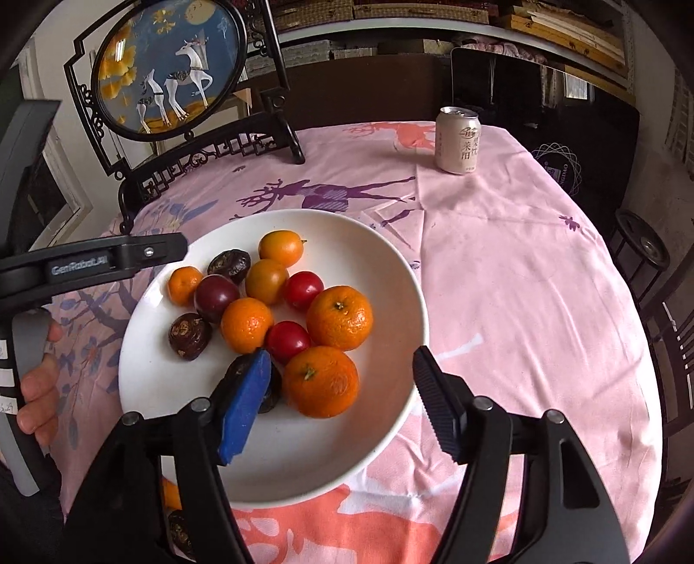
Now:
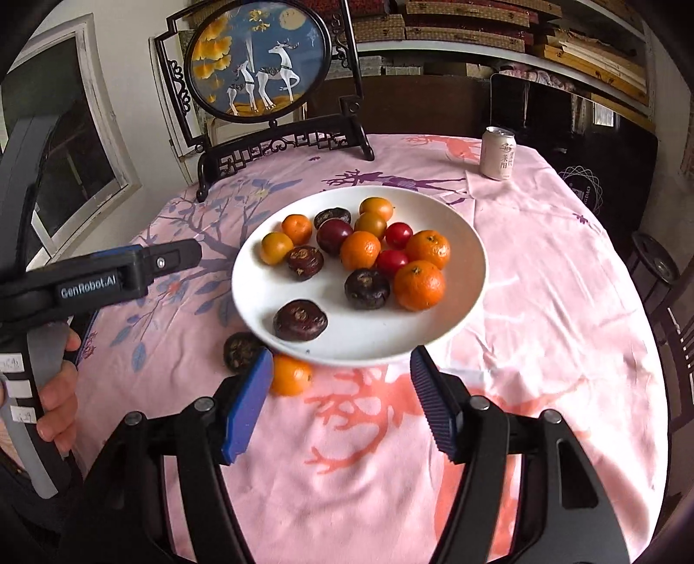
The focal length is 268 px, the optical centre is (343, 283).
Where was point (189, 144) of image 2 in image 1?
[108, 172]
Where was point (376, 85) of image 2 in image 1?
[323, 71]
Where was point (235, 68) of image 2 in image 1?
[141, 80]
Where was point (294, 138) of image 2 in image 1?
[214, 148]
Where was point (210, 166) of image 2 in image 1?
[133, 193]
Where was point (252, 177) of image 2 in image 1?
[172, 201]
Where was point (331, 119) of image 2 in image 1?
[255, 118]
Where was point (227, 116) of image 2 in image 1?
[140, 135]
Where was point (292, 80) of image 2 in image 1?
[204, 82]
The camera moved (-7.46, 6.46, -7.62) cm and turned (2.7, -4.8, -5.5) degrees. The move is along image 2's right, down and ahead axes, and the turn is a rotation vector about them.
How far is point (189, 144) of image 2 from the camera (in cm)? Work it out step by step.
In image 1: (108, 172)
Lens distortion: too large to triangulate
Estimated depth ≈ 47.1 cm
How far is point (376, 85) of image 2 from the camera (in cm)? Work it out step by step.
In image 1: (323, 71)
Lens distortion: too large to triangulate
Estimated depth ≈ 93.3 cm
